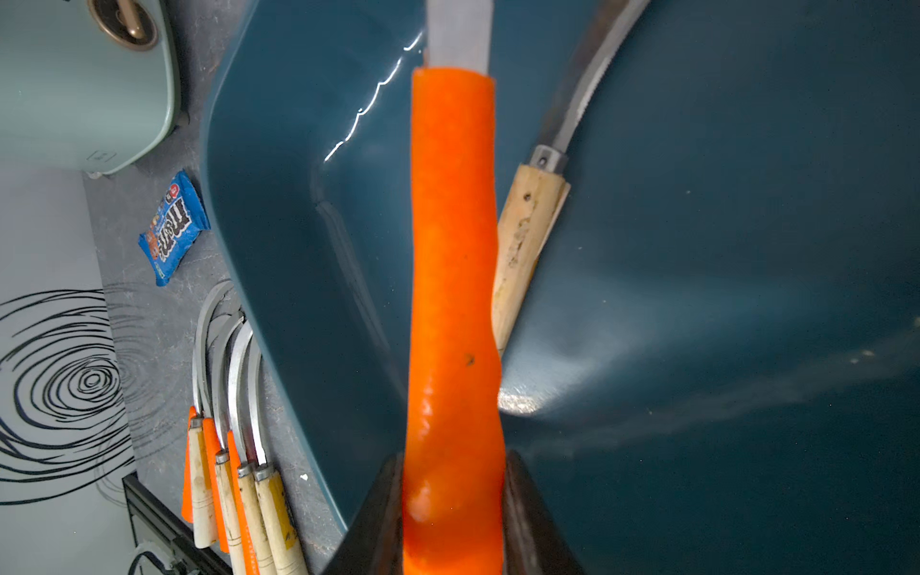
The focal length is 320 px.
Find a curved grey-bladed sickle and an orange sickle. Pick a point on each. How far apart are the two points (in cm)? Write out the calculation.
Curved grey-bladed sickle: pixel (237, 398), depth ≈ 32.7 cm
Orange sickle: pixel (455, 442), depth ≈ 7.1 cm
Offset across the image ≈ 23.0 cm
Depth offset = 32.7 - 7.1 = 25.6 cm
Straight-line distance = √(offset across the image² + depth offset²) = √(23.0² + 25.6²) = 34.4 cm
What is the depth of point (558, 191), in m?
0.131
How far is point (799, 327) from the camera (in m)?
0.113
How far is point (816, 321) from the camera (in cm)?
11.1
